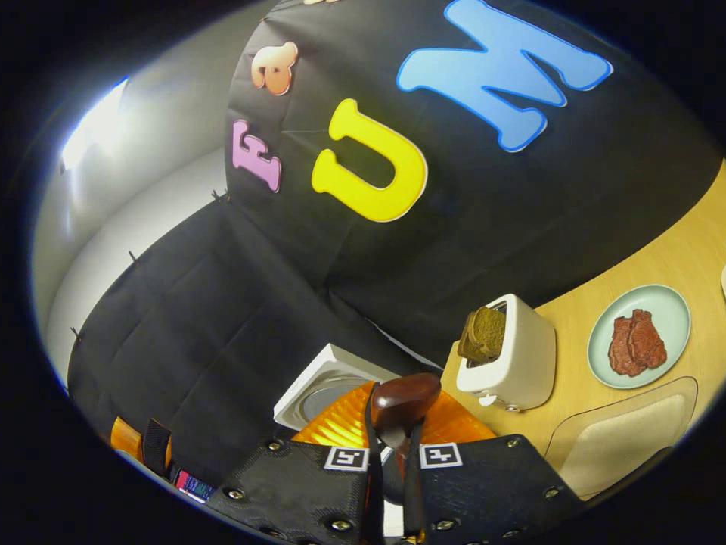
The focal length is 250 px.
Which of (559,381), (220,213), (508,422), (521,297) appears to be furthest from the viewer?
(220,213)

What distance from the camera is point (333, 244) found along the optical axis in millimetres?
765

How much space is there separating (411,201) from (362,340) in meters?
0.697

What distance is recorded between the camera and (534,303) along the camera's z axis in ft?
1.543

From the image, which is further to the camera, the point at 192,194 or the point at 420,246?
the point at 192,194

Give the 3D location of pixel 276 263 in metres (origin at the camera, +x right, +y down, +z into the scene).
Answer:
(-0.398, -0.046, 1.059)

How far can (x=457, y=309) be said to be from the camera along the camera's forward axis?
631 millimetres

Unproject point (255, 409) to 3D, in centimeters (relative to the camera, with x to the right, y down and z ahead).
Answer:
(-42.7, 57.7, 70.9)

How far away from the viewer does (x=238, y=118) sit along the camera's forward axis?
0.599 metres

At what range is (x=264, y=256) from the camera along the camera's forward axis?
1076mm

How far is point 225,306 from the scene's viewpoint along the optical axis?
0.900 meters

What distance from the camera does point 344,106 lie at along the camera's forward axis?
395mm

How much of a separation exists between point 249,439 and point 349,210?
0.991 meters

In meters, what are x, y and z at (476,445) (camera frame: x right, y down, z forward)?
(0.037, 0.069, 0.056)

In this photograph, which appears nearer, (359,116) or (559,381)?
(559,381)

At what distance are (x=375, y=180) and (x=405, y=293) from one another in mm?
385

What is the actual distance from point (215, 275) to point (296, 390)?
2.885 feet

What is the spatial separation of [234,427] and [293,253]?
847 millimetres

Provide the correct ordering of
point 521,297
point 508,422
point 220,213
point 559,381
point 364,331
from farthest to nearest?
point 220,213 > point 364,331 > point 521,297 > point 508,422 > point 559,381

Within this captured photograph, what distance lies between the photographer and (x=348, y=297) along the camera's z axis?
94.5 centimetres

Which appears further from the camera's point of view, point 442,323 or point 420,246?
point 442,323

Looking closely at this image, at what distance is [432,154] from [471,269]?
0.303m

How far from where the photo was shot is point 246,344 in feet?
2.774
